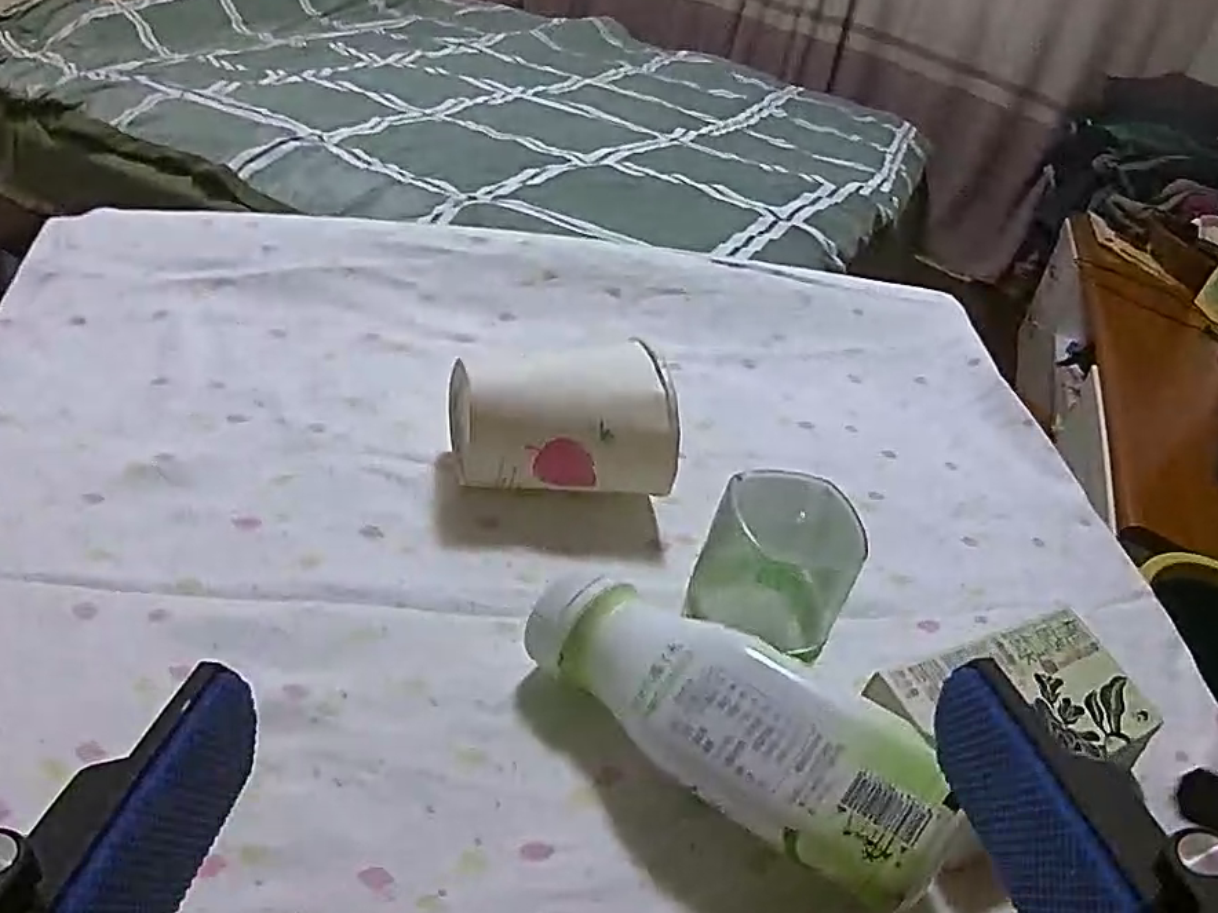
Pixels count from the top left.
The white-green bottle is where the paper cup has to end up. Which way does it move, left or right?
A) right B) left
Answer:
A
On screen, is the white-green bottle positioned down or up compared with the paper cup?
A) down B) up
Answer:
A
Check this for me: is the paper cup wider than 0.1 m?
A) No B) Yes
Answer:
A
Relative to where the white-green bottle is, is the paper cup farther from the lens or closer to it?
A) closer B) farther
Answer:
B
